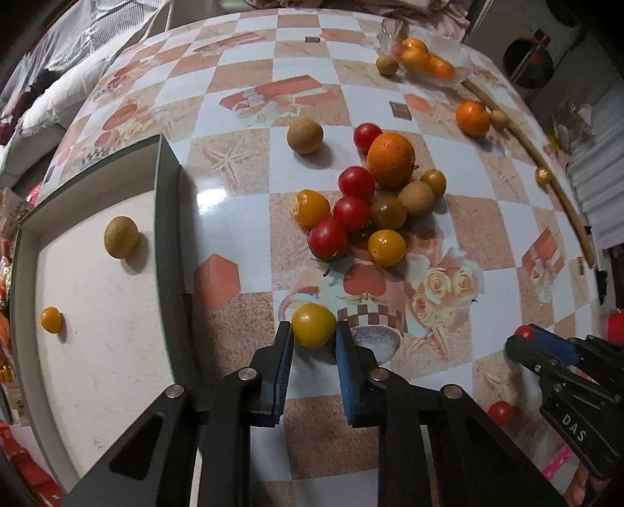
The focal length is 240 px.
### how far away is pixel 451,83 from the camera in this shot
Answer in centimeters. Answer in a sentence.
Measured from the camera, pixel 451,83 is 18.8 cm away.

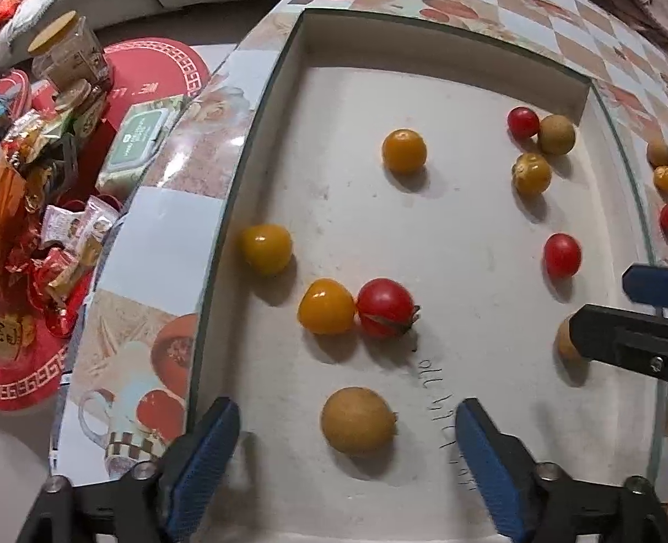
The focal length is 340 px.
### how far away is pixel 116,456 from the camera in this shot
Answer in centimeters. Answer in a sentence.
Measured from the camera, pixel 116,456 is 12.2 cm away.

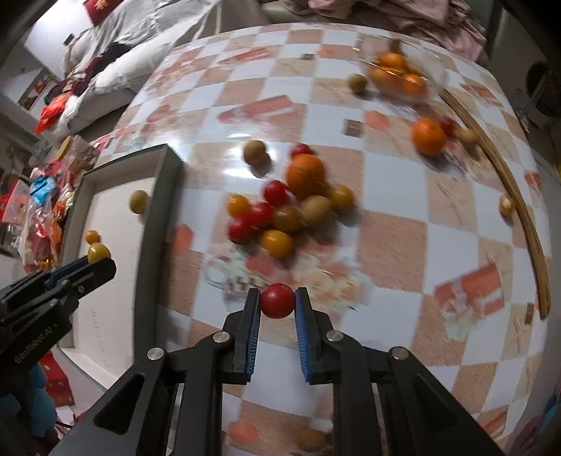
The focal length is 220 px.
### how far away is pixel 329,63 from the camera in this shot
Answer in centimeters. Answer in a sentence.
Measured from the camera, pixel 329,63 is 25.3 cm away.

